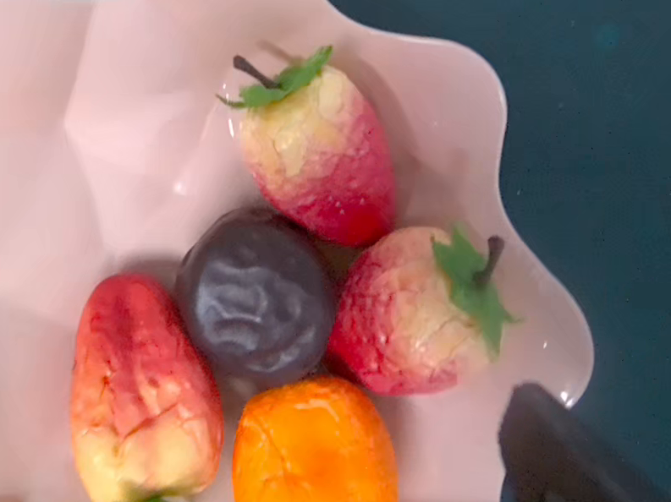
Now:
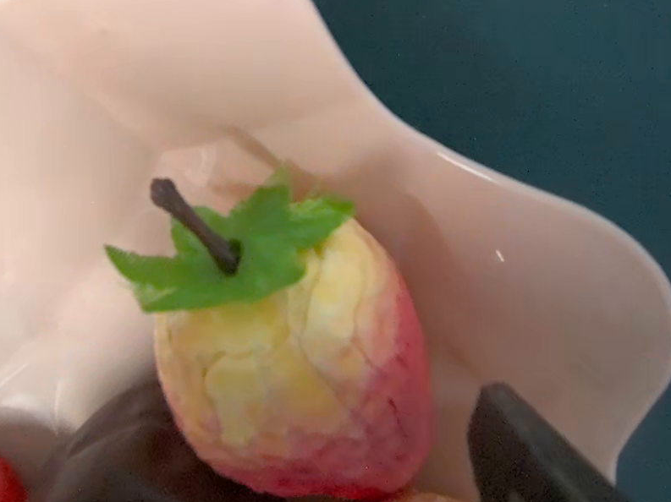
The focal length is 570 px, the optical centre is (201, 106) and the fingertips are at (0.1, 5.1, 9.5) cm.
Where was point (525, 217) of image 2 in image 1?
[424, 54]
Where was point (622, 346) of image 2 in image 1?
[477, 107]
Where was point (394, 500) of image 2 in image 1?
[381, 227]
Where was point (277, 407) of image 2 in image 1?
[311, 145]
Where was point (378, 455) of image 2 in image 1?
[364, 168]
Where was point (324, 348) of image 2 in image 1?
[329, 111]
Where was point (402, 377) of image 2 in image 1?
[369, 124]
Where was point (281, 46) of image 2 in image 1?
out of view
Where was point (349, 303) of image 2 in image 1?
[338, 91]
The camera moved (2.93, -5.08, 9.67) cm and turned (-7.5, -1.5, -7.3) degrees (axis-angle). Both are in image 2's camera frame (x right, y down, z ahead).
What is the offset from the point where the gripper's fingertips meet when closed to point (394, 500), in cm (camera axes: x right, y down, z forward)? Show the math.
Match in image 1: (381, 227)
Lens distortion: small
With the camera's turn undone = (381, 227) rotated by (7.5, 1.5, 7.3) degrees = (381, 174)
Shift in y = 174 - 500 = -326 px
Pixels from centre = 174 - 106 = 68 px
Depth = (focal length * move down - pixels from centre * move ahead) / shift = (570 * (-5.08) - 68 * 9.67) / (-326) = (-2895.6 - 657.56) / (-326) = -3553.16 / (-326) = 10.9 cm
Right of the camera ~ 3.7 cm
Down from the camera ~ 7.0 cm
From the fingertips = (right, down, depth) - fingertips = (3.7, 7.0, 10.9) - (0.1, 5.1, 9.5) = (3.6, 1.9, 1.4) cm
If I closed now, would that point be between the fingertips? no
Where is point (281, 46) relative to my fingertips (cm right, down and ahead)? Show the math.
Match in image 1: out of view, so can't triangulate
Depth ~ 10.9 cm
Right of the camera = (x - centre x) * depth / focal length = (281 - 201) * 10.9 / 570 = 1.5 cm
Down from the camera = (y - centre y) * depth / focal length = (46 - 106) * 10.9 / 570 = -1.1 cm
From the fingertips = (right, down, depth) - fingertips = (1.5, -1.1, 10.9) - (0.1, 5.1, 9.5) = (1.4, -6.2, 1.4) cm
If I closed now, would that point be between the fingertips? no
